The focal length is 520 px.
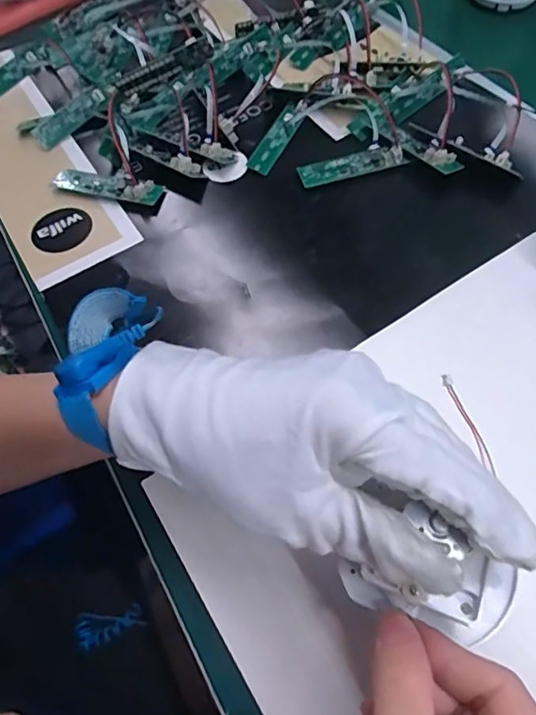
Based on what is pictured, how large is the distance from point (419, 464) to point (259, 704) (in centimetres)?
14.0

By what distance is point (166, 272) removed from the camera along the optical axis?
339mm

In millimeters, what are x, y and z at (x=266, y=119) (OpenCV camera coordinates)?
(-1, -194, 414)

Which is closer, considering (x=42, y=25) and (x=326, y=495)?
(x=326, y=495)

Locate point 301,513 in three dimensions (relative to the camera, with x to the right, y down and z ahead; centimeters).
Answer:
(1.1, 5.0, 16.9)

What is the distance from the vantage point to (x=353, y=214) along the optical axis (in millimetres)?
356

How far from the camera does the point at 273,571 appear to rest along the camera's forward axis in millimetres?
246

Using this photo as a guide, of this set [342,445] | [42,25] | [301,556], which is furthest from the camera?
[42,25]

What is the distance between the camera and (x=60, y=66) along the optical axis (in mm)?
472

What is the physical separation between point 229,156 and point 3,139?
19.5 cm

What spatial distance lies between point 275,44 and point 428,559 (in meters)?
0.449

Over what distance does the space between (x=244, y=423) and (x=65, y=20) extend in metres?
0.486

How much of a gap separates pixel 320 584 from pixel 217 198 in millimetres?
263

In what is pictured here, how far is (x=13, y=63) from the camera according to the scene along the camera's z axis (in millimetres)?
455

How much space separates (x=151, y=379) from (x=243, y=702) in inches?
5.69

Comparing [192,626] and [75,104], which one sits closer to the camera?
[192,626]

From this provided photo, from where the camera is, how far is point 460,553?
0.536 feet

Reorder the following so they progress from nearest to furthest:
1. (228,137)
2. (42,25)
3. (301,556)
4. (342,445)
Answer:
(342,445) → (301,556) → (228,137) → (42,25)

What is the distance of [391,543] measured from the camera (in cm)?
16.1

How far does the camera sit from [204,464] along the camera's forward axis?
180 mm

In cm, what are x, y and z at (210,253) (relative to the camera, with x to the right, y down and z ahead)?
(-3.8, -6.9, 34.5)

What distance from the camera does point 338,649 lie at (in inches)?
9.04
